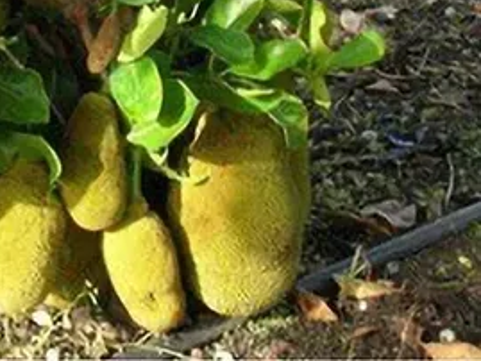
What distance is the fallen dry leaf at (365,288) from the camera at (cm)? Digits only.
359
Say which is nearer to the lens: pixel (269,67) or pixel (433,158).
pixel (269,67)
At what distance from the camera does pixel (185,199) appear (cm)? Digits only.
334
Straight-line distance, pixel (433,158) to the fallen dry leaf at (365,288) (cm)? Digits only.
54
